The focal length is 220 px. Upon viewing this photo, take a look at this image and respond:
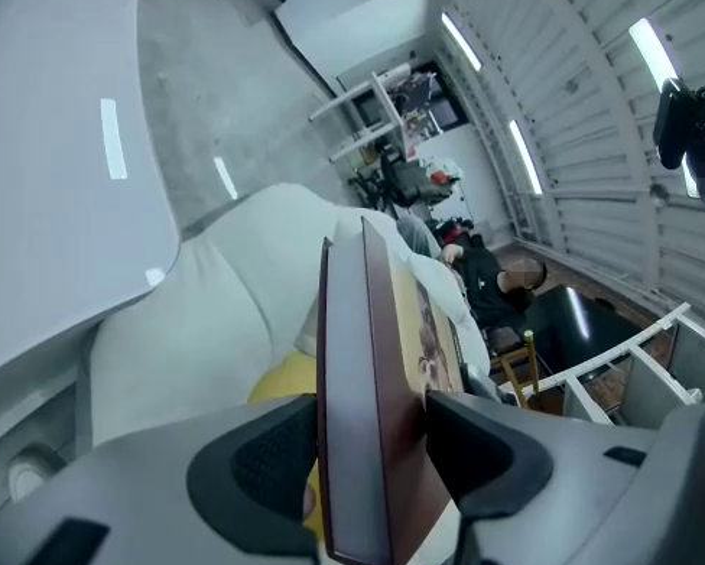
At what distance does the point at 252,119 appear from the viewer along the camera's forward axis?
992 mm

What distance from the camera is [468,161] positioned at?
13.847 feet

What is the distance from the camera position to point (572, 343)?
112.8 centimetres

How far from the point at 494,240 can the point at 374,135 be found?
167.09 inches

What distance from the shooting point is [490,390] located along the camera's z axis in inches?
8.20

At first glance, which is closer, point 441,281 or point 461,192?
point 441,281

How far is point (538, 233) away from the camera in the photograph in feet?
11.785

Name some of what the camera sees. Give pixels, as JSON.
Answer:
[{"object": "book", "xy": [367, 402]}]

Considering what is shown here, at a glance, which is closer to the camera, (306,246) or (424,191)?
(306,246)

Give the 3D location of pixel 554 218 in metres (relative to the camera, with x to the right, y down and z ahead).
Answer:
(3.473, -1.137, 2.884)

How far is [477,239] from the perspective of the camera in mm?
2526

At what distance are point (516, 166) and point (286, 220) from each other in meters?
4.989

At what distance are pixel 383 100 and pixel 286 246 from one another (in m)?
2.108

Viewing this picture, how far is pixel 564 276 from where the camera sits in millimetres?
2421

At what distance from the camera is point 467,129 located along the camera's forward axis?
401.1 cm

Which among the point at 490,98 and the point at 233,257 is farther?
the point at 490,98

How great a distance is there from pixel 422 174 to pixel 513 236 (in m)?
3.655

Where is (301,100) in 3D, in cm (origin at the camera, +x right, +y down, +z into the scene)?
(-56.0, -187.7, 189.6)
